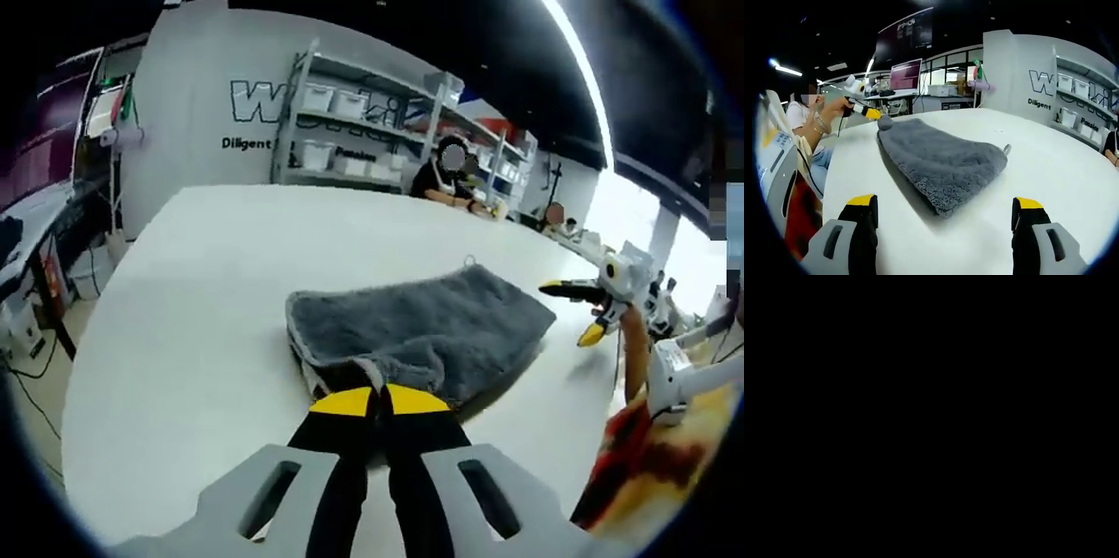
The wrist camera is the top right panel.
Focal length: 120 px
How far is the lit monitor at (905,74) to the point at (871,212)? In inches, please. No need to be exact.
Around 36 in.
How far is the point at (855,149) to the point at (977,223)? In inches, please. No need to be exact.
Around 14 in.
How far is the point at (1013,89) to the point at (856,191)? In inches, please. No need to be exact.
Around 111 in.
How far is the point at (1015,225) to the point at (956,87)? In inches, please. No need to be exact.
Around 116 in.
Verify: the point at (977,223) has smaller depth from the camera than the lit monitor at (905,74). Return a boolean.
True
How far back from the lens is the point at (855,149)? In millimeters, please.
Around 296 mm.
